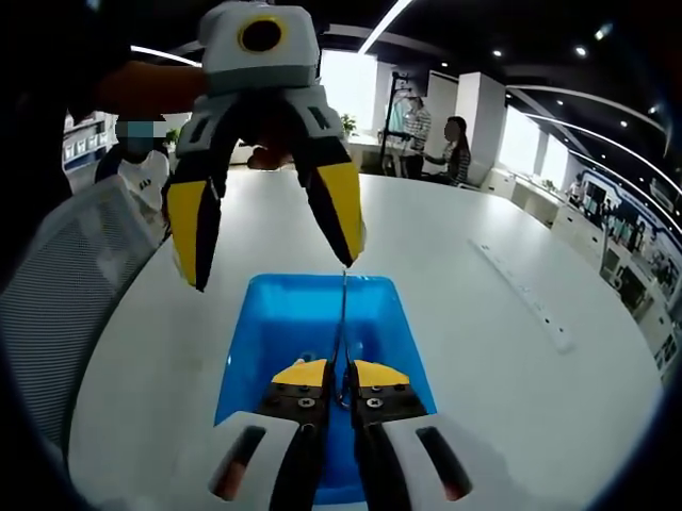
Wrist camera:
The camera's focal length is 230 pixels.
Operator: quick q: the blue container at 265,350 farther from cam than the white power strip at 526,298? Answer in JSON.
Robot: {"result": false}
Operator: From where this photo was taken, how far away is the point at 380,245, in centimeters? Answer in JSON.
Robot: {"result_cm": 34.9}
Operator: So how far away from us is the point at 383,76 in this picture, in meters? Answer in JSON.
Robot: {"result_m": 3.043}
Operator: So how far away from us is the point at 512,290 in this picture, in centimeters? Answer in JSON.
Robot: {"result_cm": 28.1}
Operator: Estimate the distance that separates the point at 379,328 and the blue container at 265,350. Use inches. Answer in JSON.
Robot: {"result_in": 4.1}
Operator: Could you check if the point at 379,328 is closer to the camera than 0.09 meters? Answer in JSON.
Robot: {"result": false}
